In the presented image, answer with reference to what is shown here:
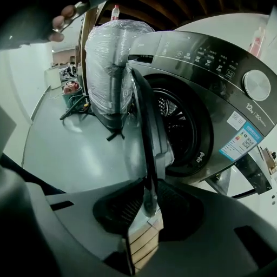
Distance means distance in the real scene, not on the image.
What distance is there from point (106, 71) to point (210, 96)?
736 millimetres

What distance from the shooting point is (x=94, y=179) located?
649mm

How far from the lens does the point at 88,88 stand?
0.897 metres

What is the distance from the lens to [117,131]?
3.222 ft

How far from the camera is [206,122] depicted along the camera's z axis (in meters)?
0.176

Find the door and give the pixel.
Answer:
[143,125]

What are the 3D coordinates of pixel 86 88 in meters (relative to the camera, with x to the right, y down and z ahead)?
(-0.939, -0.876, 1.218)

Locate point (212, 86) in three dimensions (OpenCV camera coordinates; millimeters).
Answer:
(165, -124, 124)

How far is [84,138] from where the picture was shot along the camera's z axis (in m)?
0.899

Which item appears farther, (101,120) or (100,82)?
(101,120)

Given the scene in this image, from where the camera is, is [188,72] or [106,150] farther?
[106,150]

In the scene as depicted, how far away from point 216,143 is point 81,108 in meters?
1.543

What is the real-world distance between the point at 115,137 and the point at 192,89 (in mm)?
885

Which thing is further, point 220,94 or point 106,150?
point 106,150

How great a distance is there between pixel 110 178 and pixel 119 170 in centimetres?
10.5

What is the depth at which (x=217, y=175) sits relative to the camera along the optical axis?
65.8 cm

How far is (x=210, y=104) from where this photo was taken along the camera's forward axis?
14.7 cm

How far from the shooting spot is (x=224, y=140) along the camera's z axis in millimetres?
147
